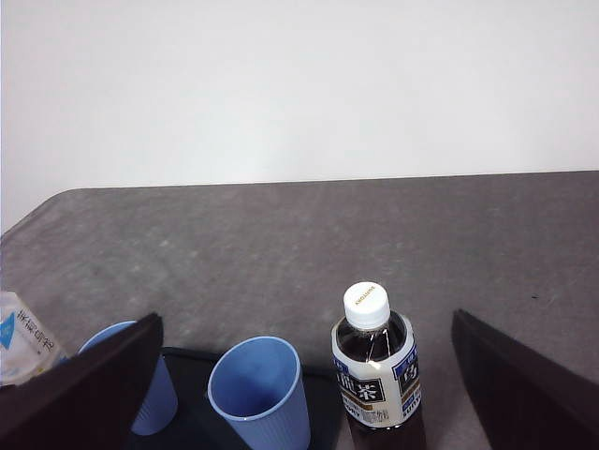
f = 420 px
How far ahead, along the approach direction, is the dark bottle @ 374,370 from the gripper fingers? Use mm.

127 millimetres along the approach axis.

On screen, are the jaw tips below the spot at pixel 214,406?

No.

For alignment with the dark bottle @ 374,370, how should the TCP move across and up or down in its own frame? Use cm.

It's 4.5 centimetres to the right and 12.5 centimetres down in the gripper's frame.

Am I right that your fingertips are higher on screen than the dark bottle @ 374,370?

Yes.

